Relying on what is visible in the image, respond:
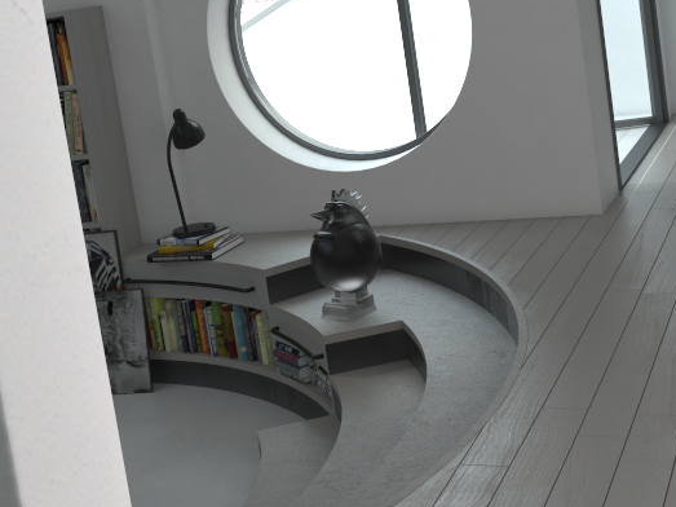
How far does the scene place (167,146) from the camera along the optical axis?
5805 mm

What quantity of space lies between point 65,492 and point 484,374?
3241 millimetres

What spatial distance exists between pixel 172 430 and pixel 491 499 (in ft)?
9.56

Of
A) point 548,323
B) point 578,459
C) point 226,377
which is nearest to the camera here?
point 578,459

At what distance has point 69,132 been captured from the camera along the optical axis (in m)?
6.05

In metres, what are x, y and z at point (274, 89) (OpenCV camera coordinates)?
(-1.47, -3.80, 26.44)

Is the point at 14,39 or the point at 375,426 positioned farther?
the point at 375,426

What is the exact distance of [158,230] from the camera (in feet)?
21.0

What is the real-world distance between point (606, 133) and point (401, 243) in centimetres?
119

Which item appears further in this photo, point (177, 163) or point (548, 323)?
point (177, 163)

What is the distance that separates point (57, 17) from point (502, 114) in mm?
2512

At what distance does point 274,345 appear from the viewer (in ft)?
18.2

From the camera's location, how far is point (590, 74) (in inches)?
219

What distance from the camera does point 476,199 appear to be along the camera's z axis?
19.1ft

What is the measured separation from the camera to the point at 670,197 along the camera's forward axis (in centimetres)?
575

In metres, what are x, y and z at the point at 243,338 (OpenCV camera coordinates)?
(-0.48, 0.42, 5.84)

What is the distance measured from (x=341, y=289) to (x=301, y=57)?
854 inches

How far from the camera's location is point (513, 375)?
3.67m

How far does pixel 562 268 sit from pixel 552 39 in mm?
1269

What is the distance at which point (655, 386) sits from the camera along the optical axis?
3.44 m

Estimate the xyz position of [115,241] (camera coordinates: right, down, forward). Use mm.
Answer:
(-1190, -63, 6092)

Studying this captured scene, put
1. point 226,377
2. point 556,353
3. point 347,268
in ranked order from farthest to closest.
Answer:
point 226,377, point 347,268, point 556,353
